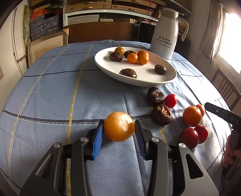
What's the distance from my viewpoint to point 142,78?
0.237 metres
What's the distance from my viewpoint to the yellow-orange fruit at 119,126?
0.102 metres
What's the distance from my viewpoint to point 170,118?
0.145 metres
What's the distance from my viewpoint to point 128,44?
0.492 metres
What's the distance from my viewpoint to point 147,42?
0.996 metres
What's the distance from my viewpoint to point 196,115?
0.128 metres
